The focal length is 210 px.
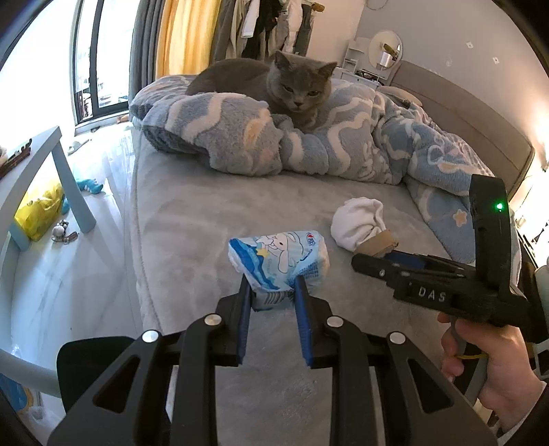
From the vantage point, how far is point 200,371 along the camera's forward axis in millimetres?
49

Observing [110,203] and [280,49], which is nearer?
[110,203]

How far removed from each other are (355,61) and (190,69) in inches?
68.42

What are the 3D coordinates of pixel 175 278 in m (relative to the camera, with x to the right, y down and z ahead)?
(-0.082, 0.042, 0.160)

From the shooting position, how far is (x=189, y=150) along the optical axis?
0.23 metres

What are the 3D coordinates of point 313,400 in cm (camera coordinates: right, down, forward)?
(2.8, 12.0, 10.8)

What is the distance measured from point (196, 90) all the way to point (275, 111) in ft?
0.63

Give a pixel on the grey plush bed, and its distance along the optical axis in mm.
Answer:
[192, 219], 207 mm

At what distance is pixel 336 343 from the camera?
0.221ft

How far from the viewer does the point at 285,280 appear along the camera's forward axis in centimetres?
11.6

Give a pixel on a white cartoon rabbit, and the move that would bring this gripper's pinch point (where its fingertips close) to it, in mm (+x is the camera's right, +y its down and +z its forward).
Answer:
(283, 260), offset (6, -16, -9)

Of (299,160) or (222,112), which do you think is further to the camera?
(299,160)

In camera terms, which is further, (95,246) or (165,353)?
(95,246)

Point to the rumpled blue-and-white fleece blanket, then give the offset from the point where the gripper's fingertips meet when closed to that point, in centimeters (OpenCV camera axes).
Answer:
[360,137], offset (15.1, -19.0, 18.5)

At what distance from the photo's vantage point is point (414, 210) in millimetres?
352

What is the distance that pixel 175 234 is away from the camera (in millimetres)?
191

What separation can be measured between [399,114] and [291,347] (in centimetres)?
55.7

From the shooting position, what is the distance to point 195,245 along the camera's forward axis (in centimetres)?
18.5

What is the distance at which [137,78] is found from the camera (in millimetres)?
1075

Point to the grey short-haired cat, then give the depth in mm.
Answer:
(274,89), 282 mm

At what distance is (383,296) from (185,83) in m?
0.87
